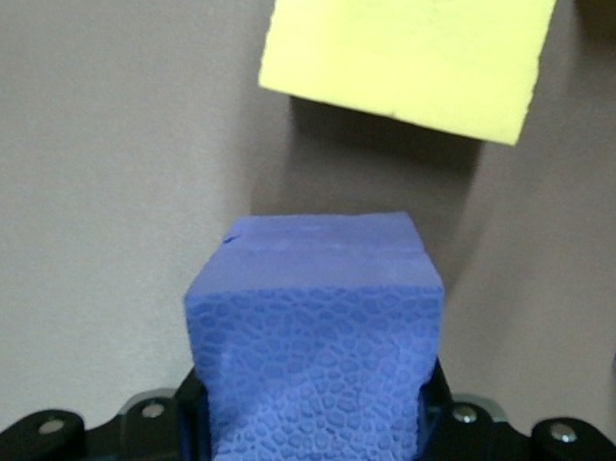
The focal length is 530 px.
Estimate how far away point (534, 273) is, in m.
0.190
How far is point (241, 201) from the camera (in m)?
0.184
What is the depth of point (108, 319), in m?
0.194
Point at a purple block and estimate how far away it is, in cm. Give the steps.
Position in the image: (316, 310)
Endpoints: (194, 362), (434, 357)
Span in pixels = √((434 - 194)² + (362 - 357)²) = 240 px
Real span ≈ 5.6 cm
Distance from the camera = focal length · real span / span in pixels = 530 · 5.6 / 240 = 12.4 cm
